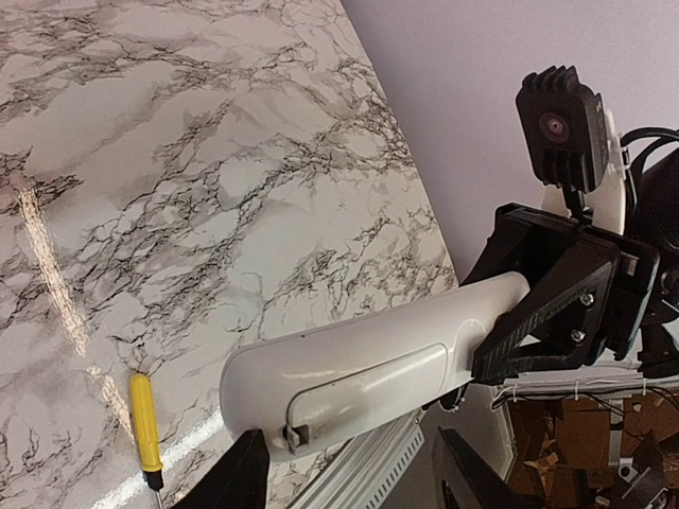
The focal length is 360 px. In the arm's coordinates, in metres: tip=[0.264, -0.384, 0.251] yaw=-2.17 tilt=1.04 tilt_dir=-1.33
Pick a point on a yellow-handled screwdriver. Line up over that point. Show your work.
Yellow-handled screwdriver: at (140, 384)
Going straight down, the gripper lands at: (325, 443)
Gap right in the picture ≈ 0.002 m
Gap up in the picture ≈ 0.001 m
Picture right, in the arm's axes = (cos(yaw), sin(yaw)) = (cos(-2.17), sin(-2.17)) = (-0.564, -0.826)
Picture up, in the arm's axes = (-sin(yaw), cos(yaw)) = (0.826, -0.564)
Move = gap right * picture right + gap up * picture up = 0.002 * (-0.564, -0.826) + 0.001 * (0.826, -0.564) = (0.000, -0.002) m
Target = tip + move = (0.264, -0.384) + (0.000, -0.002) = (0.264, -0.386) m
Distance to move = sqrt(0.000^2 + (-0.002)^2) = 0.002 m
Already lined up (within 0.02 m)? 0.002 < 0.02, so yes
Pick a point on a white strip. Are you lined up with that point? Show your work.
White strip: at (198, 434)
Going straight down, the gripper lands at: (325, 443)
Gap right in the picture ≈ 0.061 m (measured parallel to the ground, though from here the point appears left of the landing spot)
Gap up in the picture ≈ -0.045 m (measured parallel to the ground, though from here the point appears above the landing spot)
Picture right, in the arm's axes = (cos(yaw), sin(yaw)) = (cos(-2.17), sin(-2.17)) = (-0.564, -0.826)
Picture up, in the arm's axes = (-sin(yaw), cos(yaw)) = (0.826, -0.564)
Move = gap right * picture right + gap up * picture up = 0.061 * (-0.564, -0.826) + (-0.045) * (0.826, -0.564) = (-0.072, -0.025) m
Target = tip + move = (0.264, -0.384) + (-0.072, -0.025) = (0.192, -0.409) m
Distance to move = sqrt((-0.072)^2 + (-0.025)^2) = 0.076 m
Lined up (within 0.02 m)? 0.076 >= 0.02, so no
